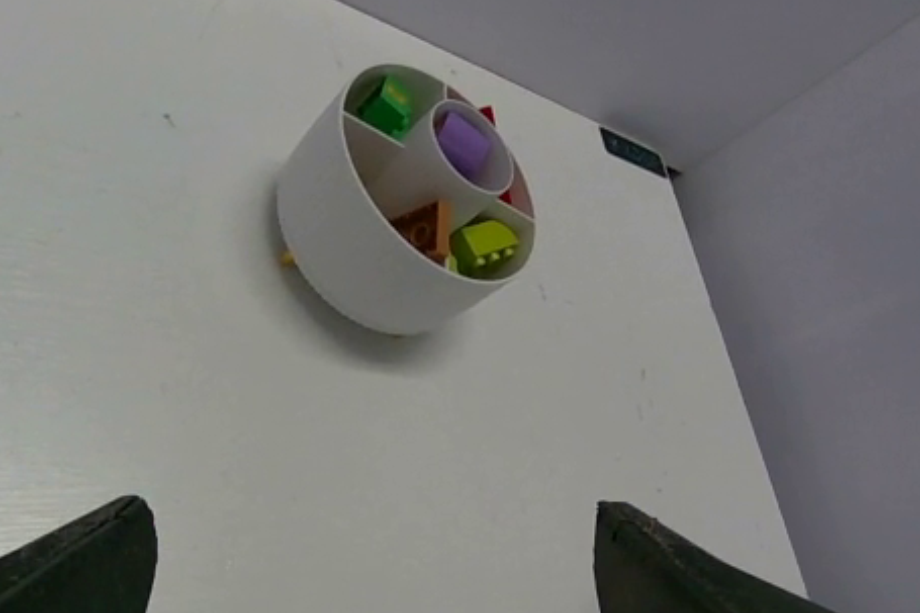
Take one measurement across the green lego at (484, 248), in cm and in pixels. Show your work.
Real size ~ 3.1 cm
Edges: (468, 225), (496, 265)
Size in the image = sqrt((496 - 468)**2 + (265 - 225)**2) = 49 px
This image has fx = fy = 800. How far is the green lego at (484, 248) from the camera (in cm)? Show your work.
Distance from the camera = focal length * real size / size in the image = 800 * 3.1 / 49 = 50.6 cm
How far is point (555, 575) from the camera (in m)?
0.541
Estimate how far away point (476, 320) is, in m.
0.587
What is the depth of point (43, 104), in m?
0.427
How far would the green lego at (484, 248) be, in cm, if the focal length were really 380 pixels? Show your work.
Distance from the camera = focal length * real size / size in the image = 380 * 3.1 / 49 = 24.0 cm
